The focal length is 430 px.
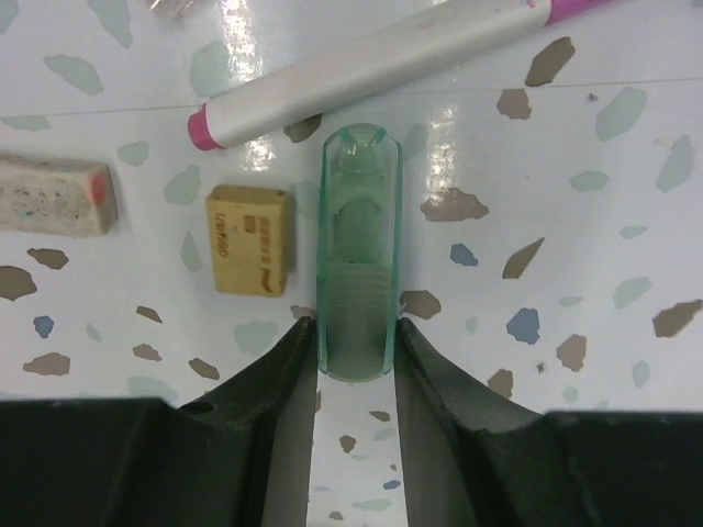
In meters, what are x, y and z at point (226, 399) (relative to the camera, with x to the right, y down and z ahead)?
(-0.023, 0.023, 0.076)

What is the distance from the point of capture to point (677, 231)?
0.14m

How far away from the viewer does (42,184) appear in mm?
118

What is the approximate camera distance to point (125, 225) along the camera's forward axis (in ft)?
0.45

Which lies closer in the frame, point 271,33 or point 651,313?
point 271,33

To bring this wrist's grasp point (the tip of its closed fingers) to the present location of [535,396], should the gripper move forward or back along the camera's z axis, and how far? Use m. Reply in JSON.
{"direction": "forward", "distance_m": 0.036}

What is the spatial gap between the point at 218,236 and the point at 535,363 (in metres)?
0.13

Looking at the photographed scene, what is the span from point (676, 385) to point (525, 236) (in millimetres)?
108

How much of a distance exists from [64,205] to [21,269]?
4.6 cm

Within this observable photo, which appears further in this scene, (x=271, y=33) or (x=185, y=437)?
(x=271, y=33)

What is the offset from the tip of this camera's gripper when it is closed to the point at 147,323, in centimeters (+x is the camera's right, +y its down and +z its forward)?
(-7.8, 0.2, 1.1)

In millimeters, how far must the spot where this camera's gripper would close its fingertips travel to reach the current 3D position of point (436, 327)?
33

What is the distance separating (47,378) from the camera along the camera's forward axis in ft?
0.58

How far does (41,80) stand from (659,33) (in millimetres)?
162

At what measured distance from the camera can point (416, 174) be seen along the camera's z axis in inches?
5.09

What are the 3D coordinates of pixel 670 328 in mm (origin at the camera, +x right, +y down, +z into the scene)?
(119, 23, 164)

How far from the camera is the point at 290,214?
0.14 metres

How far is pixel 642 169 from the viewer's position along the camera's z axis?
12.9 cm

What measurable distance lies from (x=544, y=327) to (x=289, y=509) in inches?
4.80

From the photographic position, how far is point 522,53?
111 mm

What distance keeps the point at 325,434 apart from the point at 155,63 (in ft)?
0.53

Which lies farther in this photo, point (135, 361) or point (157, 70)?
point (135, 361)

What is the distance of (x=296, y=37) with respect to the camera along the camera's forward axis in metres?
0.11

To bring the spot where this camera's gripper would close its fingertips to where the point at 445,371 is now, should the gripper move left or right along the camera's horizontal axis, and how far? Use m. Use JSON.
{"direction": "right", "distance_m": 0.020}

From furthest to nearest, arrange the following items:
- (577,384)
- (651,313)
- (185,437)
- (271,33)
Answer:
(577,384) → (651,313) → (271,33) → (185,437)

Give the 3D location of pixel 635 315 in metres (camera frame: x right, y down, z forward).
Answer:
(0.103, 0.017, 0.161)

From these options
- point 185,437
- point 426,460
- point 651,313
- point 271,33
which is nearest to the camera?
point 185,437
